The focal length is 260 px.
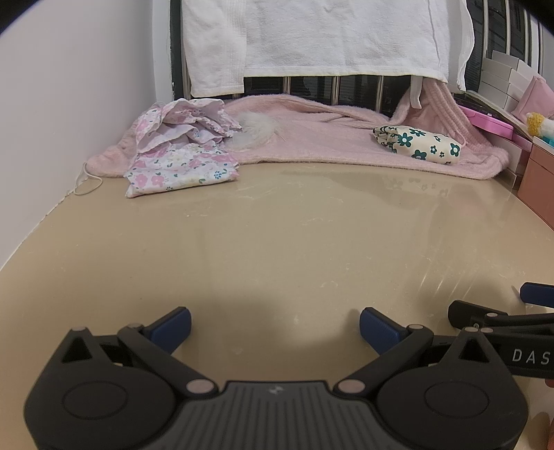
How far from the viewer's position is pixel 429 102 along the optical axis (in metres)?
0.494

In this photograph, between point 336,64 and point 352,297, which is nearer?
point 352,297

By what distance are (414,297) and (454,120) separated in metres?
0.572

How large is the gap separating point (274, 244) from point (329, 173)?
0.582ft

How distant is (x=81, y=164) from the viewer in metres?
0.349

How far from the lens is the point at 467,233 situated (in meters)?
0.241

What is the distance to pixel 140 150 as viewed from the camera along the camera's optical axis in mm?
307

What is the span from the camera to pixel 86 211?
0.888 feet

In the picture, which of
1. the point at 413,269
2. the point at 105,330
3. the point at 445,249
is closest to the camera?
the point at 105,330

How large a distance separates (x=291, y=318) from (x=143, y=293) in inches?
4.29

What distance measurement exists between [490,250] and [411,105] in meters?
0.514

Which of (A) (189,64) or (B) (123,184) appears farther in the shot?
(A) (189,64)

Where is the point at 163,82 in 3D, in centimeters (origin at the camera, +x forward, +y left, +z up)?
(59.7, 33.7, 50.5)

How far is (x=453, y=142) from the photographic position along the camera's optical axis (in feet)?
1.224

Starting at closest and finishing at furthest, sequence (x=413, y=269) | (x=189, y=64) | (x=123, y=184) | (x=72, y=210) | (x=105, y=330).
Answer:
(x=105, y=330), (x=413, y=269), (x=72, y=210), (x=123, y=184), (x=189, y=64)

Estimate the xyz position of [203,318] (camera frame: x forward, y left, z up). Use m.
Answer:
(0.158, 0.047, -0.043)

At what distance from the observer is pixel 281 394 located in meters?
0.057

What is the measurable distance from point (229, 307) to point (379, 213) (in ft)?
0.616

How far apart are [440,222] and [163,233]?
29.7 cm

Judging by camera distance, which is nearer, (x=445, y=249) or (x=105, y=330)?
(x=105, y=330)

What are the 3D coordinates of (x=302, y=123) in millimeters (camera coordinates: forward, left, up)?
(479, -53, 261)

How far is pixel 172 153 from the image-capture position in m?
0.312

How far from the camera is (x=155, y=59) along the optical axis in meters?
0.543
